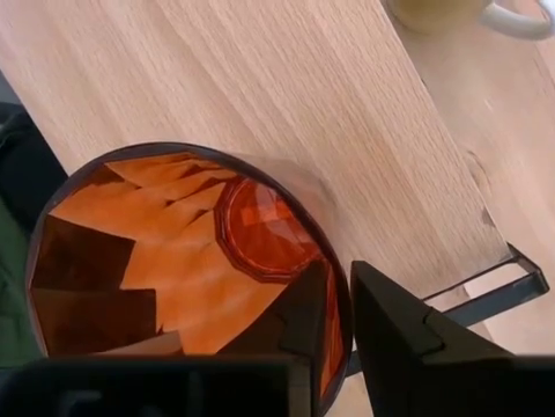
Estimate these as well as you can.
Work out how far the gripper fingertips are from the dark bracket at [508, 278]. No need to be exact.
approx 10 centimetres
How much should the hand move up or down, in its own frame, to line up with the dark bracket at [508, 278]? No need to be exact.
down by 3 centimetres
